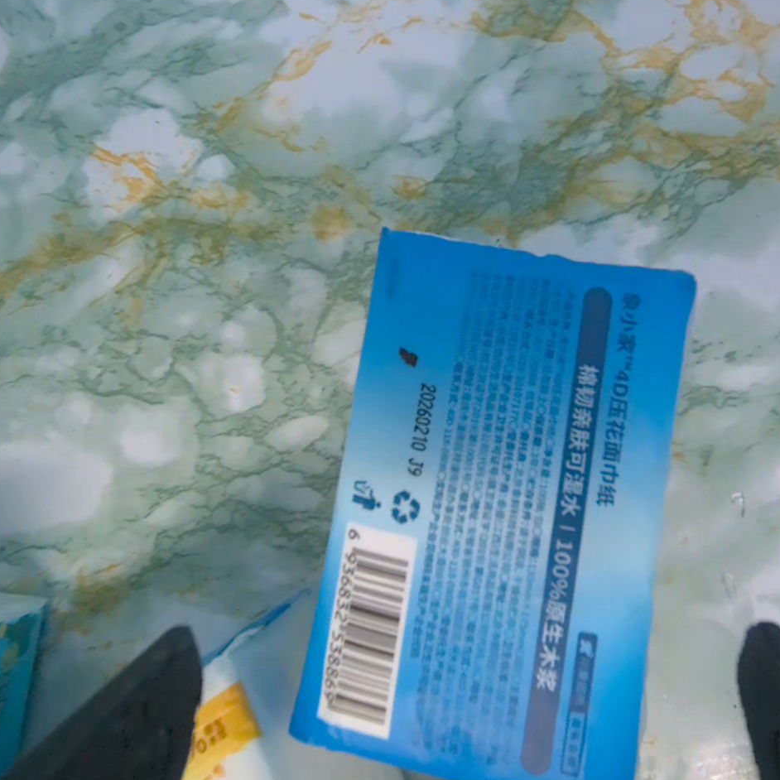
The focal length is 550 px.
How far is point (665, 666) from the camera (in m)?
0.202
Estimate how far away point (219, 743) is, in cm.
14.5
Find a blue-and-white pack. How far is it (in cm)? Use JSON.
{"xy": [483, 618], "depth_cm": 13.9}
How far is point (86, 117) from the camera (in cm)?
24.1
